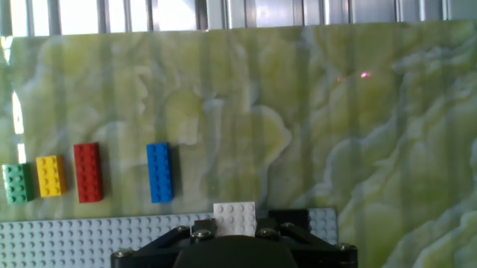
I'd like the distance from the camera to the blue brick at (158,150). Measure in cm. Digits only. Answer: 26.8
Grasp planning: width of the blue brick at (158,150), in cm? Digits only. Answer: 1.6
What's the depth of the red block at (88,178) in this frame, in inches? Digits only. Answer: 10.5
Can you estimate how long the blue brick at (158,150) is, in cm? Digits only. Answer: 4.6
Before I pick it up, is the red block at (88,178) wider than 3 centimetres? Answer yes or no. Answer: no
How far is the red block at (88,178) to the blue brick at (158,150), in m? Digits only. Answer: 0.059
